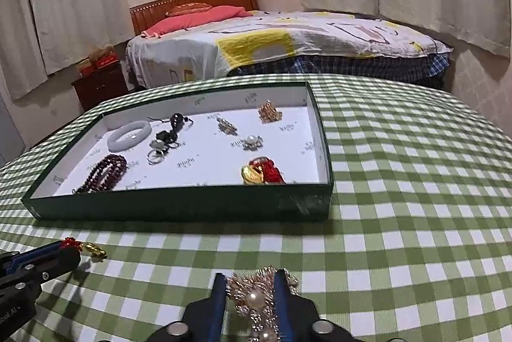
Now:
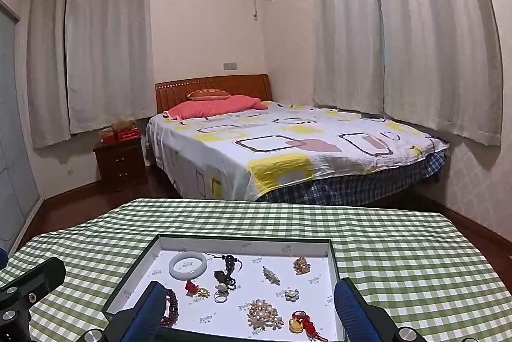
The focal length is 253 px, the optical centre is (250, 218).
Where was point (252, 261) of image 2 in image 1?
[206, 118]
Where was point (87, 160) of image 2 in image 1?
[69, 97]
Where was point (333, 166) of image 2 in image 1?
[319, 43]
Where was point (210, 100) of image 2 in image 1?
[189, 13]
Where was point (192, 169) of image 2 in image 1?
[167, 70]
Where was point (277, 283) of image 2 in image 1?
[233, 132]
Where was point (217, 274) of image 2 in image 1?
[159, 135]
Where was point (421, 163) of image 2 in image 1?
[422, 61]
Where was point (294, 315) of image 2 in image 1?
[252, 163]
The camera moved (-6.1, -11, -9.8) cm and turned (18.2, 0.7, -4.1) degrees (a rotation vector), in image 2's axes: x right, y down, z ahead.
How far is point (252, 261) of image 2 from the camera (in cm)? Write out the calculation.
In image 1: (206, 118)
Lens distortion: too large to triangulate
Estimated depth ≈ 44.5 cm
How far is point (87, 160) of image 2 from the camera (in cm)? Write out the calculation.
In image 1: (69, 97)
Lens distortion: too large to triangulate
Estimated depth ≈ 218.1 cm
